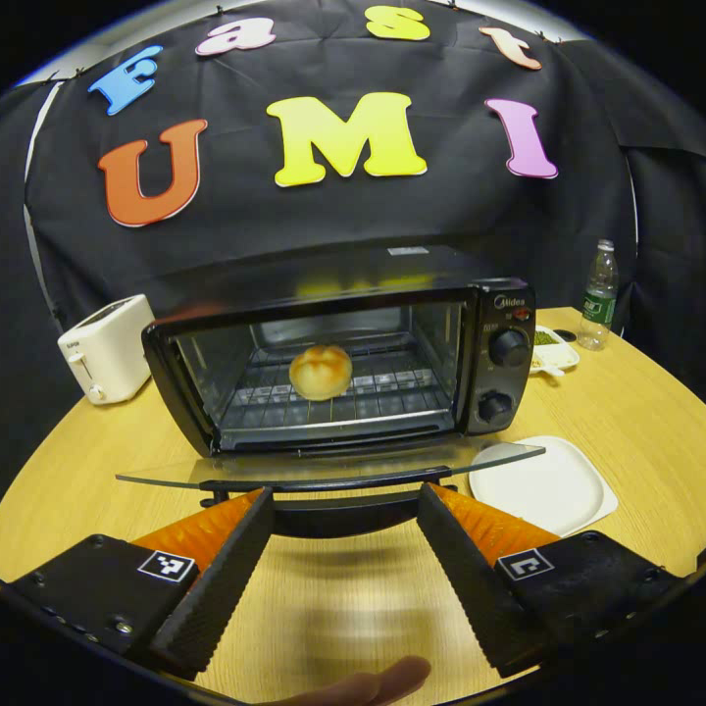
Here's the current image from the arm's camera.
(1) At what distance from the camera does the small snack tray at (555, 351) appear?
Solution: About 40.7 centimeters.
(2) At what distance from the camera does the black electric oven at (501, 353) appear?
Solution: About 22.4 centimeters.
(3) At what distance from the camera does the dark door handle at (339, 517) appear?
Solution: About 13.3 centimeters.
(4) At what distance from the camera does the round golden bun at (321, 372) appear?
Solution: About 31.1 centimeters.
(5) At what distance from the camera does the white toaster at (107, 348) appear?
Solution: About 38.7 centimeters.
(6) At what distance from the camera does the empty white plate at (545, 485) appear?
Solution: About 22.9 centimeters.
